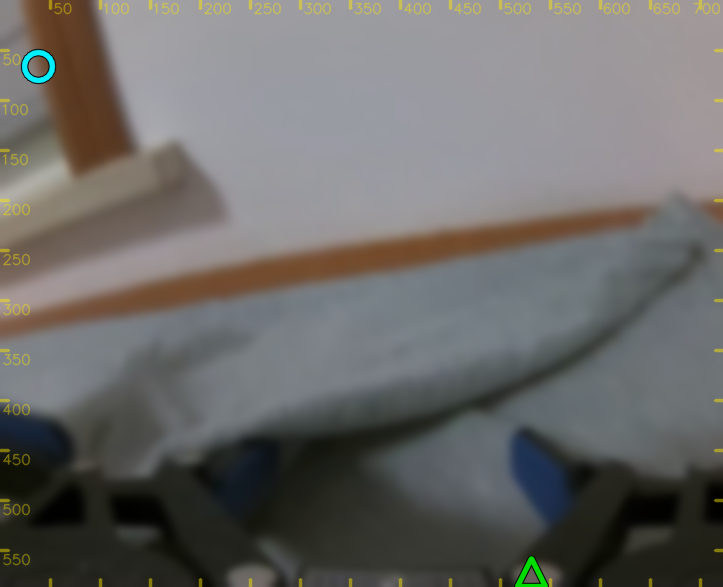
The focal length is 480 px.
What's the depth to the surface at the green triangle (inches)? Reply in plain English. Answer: That's 2.2 inches.
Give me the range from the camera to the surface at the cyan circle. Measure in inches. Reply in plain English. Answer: Its depth is about 12.6 inches.
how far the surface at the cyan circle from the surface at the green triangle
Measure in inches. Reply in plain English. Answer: It's about 18.4 inches.
